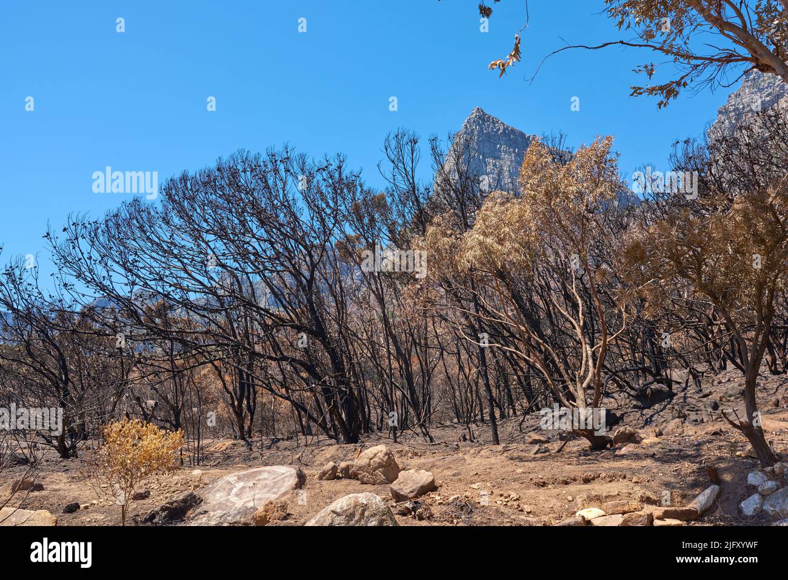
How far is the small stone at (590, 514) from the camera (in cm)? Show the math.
Endpoints: (576, 516), (603, 511)
Real size ≈ 32.1 cm
Size in the image = √((603 - 576)² + (516 - 511)²) = 27 px
Focal length ≈ 530 px
Distance = focal length · real size / size in the image = 530 · 32.1 / 27 = 630.1 cm
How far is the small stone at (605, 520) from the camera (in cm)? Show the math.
Endpoints: (591, 521), (623, 519)
Real size ≈ 34.8 cm
Size in the image = √((623 - 591)² + (521 - 519)²) = 32 px
Distance = focal length · real size / size in the image = 530 · 34.8 / 32 = 576.4 cm
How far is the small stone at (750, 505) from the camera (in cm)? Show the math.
Endpoints: (741, 512), (763, 498)
Real size ≈ 29.4 cm
Size in the image = √((763 - 741)² + (512 - 498)²) = 26 px
Distance = focal length · real size / size in the image = 530 · 29.4 / 26 = 599.3 cm
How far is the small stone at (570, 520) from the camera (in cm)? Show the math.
Endpoints: (555, 524), (588, 523)
Real size ≈ 37.0 cm
Size in the image = √((588 - 555)² + (524 - 523)²) = 33 px
Distance = focal length · real size / size in the image = 530 · 37.0 / 33 = 594.2 cm
